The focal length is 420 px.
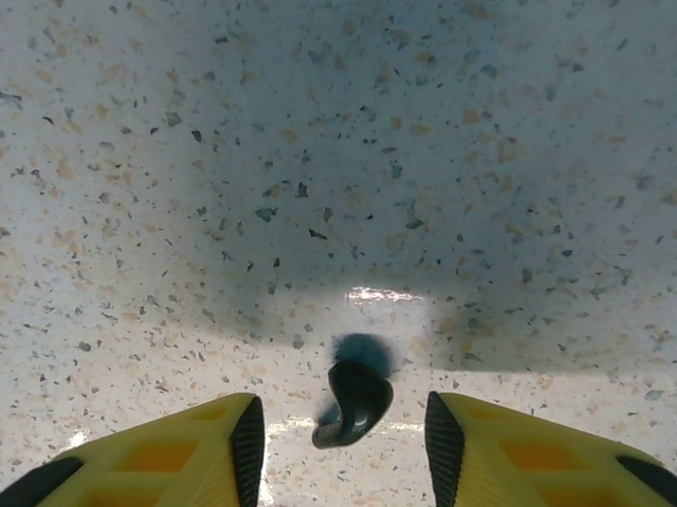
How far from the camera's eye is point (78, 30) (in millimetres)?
81

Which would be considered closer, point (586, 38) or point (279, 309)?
point (586, 38)

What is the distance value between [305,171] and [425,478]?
0.093m

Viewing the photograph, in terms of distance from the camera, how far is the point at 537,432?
6.9 centimetres

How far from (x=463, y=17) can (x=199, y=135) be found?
5.4cm

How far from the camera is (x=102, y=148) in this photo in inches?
3.56

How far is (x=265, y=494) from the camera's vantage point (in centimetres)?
13.4

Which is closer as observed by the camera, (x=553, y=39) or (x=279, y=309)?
(x=553, y=39)

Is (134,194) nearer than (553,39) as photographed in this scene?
No

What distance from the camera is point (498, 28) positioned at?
0.070 m

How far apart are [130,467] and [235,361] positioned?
0.047 meters

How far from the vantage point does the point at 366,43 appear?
0.244 ft

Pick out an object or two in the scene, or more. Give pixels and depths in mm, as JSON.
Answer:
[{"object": "table", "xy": [316, 156], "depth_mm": 84}]

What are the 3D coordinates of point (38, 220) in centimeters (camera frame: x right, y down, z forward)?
(-7.3, -0.8, 10.1)

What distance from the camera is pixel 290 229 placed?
0.092 metres

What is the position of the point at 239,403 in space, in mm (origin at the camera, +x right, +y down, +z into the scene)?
(-19, 29, 82)

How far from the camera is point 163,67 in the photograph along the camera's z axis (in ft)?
0.267
